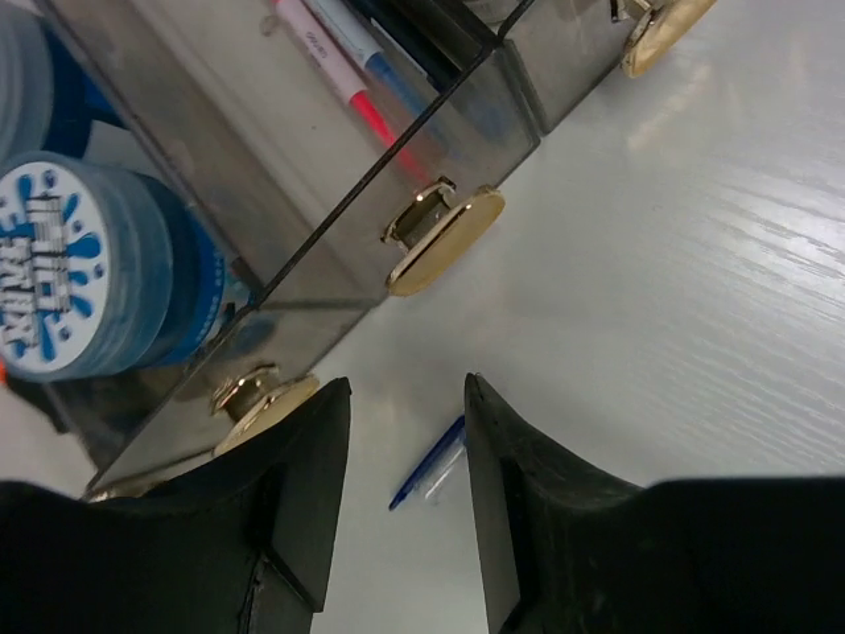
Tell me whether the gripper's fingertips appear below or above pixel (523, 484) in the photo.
above

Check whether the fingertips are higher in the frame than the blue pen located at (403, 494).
yes

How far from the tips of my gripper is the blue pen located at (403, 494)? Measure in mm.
56mm

